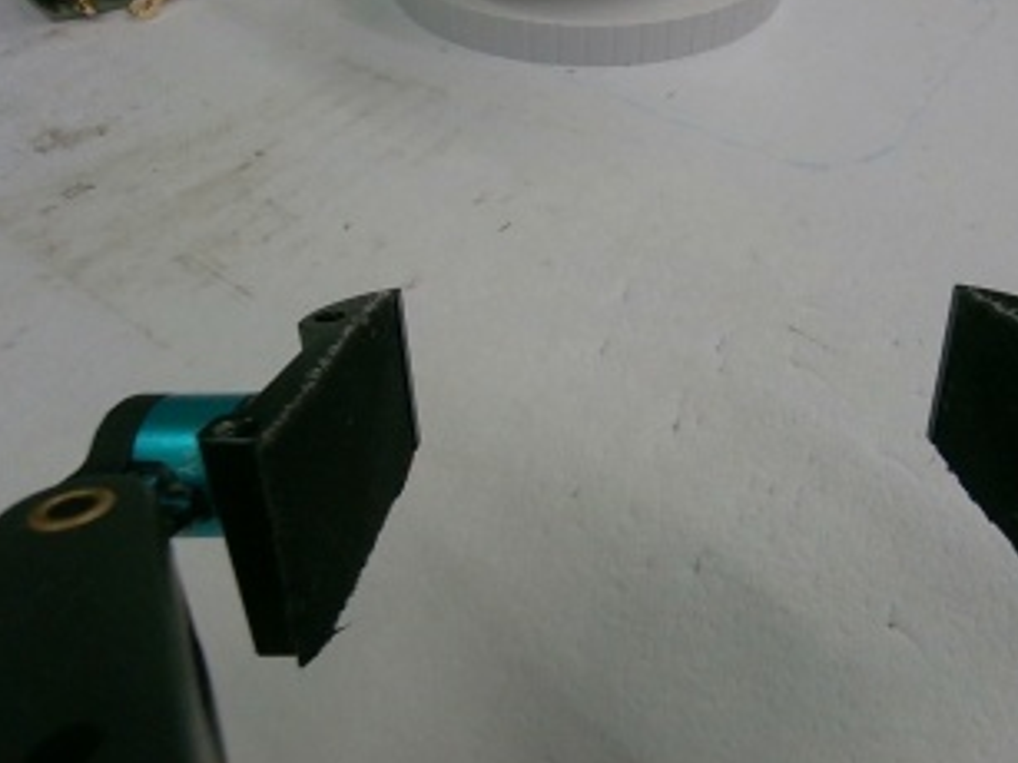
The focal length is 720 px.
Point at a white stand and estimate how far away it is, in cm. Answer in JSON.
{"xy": [595, 21], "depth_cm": 25.2}
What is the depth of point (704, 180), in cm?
21.6
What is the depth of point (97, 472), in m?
0.077
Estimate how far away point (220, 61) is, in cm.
25.6
